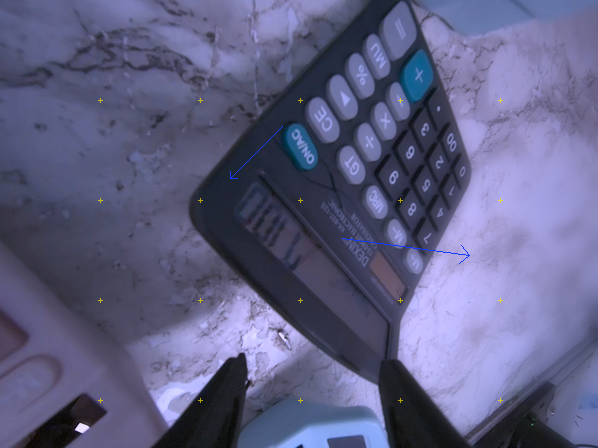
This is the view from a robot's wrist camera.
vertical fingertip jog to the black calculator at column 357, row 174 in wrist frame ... up 0.061 m
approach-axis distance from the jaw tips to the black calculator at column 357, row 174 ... 0.036 m
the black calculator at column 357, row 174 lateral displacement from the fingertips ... right 0.018 m
